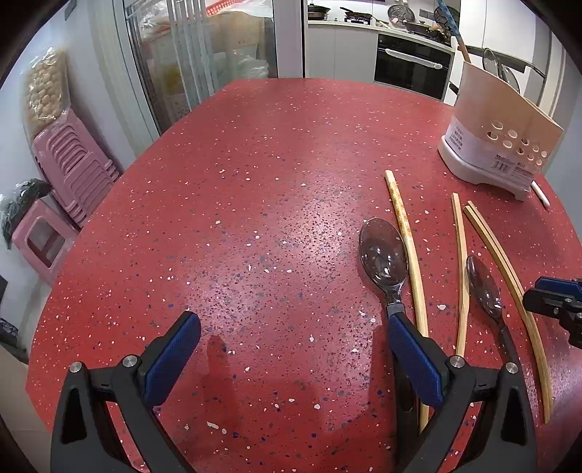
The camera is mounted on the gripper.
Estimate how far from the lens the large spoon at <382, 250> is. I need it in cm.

13.8 cm

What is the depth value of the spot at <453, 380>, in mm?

53 mm

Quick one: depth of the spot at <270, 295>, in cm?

13.4 cm

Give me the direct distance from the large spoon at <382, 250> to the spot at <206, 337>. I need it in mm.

123 mm

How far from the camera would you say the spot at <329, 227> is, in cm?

16.2 cm

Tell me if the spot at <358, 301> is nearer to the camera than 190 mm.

yep

